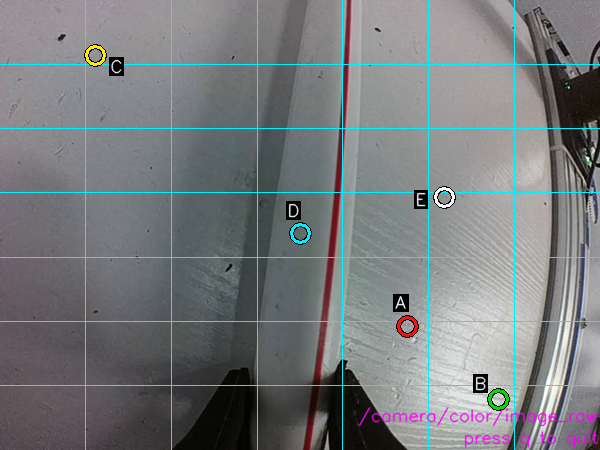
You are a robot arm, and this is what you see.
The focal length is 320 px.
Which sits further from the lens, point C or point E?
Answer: The farther one is point E.
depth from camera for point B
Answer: That's 15.9cm.
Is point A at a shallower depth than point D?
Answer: nope
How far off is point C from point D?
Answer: It comes to 9.6cm.
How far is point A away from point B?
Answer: It's about 11.7cm.
